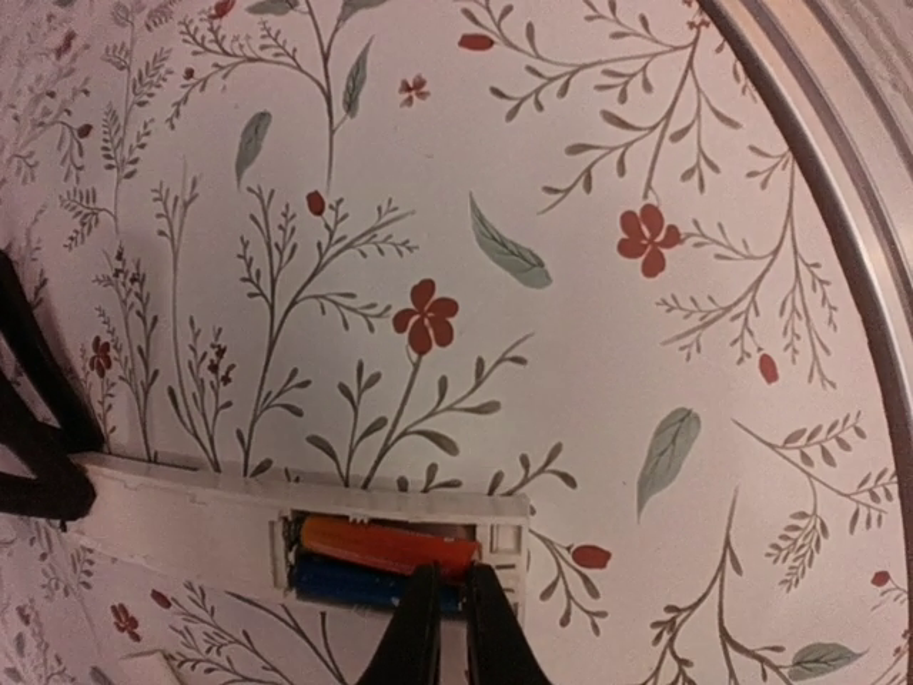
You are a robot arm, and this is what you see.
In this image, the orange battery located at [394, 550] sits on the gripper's left.
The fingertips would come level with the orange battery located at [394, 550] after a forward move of 0.010 m.
